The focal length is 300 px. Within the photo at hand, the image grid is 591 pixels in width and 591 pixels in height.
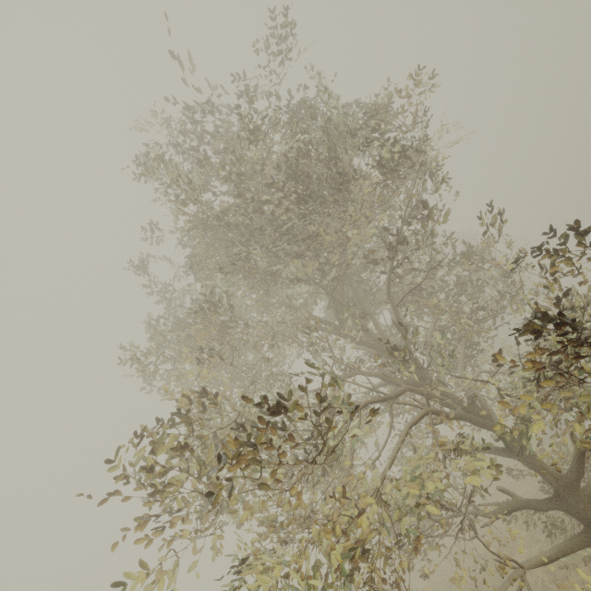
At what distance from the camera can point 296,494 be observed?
294 centimetres

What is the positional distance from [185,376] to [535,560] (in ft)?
26.8

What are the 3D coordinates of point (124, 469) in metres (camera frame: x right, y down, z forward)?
(-1.80, 1.83, 3.11)

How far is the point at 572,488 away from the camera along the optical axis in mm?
5449

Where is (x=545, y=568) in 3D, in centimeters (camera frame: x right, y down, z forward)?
(837, 915, 991)

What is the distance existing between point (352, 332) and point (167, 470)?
4.65 meters

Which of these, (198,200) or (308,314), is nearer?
(198,200)

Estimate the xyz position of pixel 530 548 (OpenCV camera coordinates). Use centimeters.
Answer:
(857, 924, 1077)

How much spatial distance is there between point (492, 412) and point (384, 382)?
8.35ft

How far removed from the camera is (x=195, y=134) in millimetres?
6023

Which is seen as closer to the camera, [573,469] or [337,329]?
[573,469]

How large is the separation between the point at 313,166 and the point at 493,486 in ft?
66.2

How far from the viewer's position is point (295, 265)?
20.7 feet

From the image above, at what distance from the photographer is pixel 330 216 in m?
6.27

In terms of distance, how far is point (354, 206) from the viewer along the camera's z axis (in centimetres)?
548

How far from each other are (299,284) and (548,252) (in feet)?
14.8

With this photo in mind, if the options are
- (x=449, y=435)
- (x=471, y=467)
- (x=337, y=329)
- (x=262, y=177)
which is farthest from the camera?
(x=449, y=435)

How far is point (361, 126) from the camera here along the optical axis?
5742 mm

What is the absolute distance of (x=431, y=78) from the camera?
5930mm

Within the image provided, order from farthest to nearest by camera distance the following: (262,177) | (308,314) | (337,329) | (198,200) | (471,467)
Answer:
1. (337,329)
2. (308,314)
3. (262,177)
4. (198,200)
5. (471,467)

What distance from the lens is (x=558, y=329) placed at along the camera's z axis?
9.89 feet

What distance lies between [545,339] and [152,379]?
989 cm

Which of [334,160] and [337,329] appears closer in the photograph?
[334,160]
